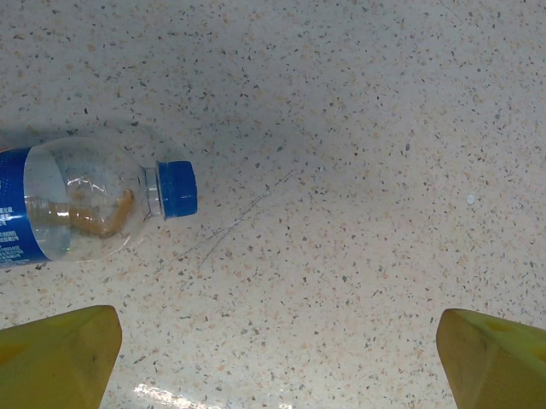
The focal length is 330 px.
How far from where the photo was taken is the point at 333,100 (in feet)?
0.753

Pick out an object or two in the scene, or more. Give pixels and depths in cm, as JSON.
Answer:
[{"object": "blue-capped bottle", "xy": [81, 204], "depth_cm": 15.0}]

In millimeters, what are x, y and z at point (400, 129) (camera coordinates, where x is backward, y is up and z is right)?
(-239, 54, 92)

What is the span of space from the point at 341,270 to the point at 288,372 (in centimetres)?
7.3

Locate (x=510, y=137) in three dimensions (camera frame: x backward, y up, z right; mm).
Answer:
(-258, 52, 187)

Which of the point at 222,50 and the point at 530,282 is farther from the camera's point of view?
the point at 530,282

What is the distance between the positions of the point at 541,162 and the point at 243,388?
282 millimetres

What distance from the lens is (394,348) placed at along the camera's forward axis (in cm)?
22.6

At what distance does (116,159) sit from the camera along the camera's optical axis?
162 millimetres

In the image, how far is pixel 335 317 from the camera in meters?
0.219

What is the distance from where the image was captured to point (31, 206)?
5.43 inches

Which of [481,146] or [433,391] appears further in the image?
[481,146]

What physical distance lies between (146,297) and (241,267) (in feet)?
0.194

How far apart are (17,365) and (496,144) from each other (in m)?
0.303

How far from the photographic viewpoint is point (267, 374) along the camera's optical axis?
8.15 inches

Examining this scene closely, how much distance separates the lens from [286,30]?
0.226 m

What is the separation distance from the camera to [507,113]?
0.259 metres
